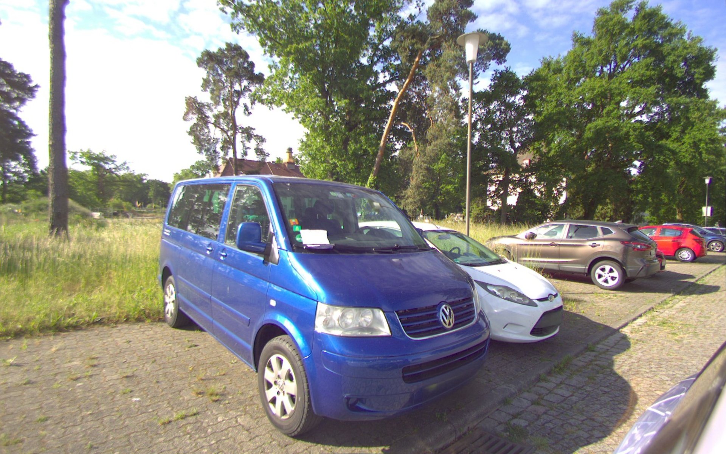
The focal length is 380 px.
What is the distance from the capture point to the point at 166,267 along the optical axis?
513 centimetres

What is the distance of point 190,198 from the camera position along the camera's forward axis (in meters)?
4.74

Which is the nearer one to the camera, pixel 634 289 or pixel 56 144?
pixel 634 289

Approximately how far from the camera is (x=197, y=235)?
4311 mm

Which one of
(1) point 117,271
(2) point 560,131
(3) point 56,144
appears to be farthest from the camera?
(2) point 560,131

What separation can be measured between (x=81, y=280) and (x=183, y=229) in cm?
330

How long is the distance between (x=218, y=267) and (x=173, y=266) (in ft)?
5.60

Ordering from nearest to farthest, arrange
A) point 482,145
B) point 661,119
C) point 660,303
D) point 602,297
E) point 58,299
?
point 58,299, point 660,303, point 602,297, point 482,145, point 661,119

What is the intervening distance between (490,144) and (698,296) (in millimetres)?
30339

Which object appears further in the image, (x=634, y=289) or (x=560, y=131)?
(x=560, y=131)

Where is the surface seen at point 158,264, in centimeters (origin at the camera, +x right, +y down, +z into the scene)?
(-305, 62, 574)

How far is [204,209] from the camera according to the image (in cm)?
429

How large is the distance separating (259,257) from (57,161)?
12421mm

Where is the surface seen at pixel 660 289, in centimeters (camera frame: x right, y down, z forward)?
(709, 151, 880)

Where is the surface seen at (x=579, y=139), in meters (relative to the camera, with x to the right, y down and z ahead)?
(28.89, -10.48, 48.90)

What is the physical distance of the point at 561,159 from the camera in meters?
37.0

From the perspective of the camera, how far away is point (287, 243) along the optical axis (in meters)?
2.80

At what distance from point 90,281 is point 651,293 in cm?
1127

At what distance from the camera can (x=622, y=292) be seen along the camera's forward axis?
27.7 feet

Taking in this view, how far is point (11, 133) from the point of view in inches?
1341

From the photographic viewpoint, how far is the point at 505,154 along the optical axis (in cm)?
3616

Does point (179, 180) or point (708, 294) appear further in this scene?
point (708, 294)

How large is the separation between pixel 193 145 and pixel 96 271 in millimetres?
41817
